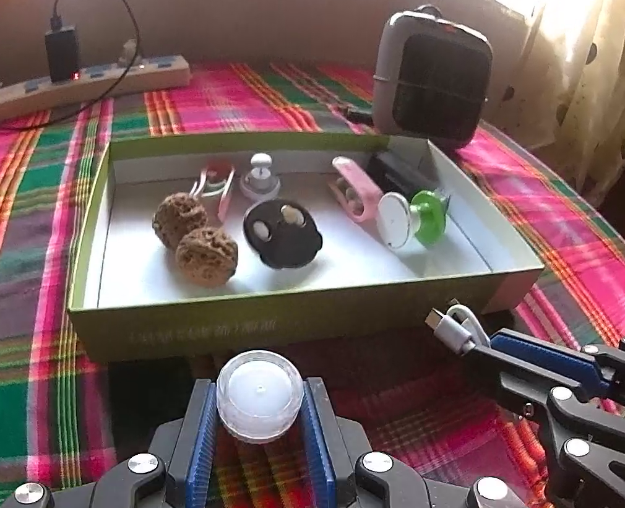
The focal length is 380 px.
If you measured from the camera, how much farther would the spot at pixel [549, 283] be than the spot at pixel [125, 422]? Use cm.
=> 12 cm, approximately.
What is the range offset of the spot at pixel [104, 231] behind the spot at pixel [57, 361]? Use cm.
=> Approximately 5 cm.
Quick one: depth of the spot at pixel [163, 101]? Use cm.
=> 37 cm from the camera.
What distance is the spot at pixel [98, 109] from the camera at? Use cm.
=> It's about 34 cm away.
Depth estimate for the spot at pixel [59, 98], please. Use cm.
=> The spot at pixel [59, 98] sits about 34 cm away.
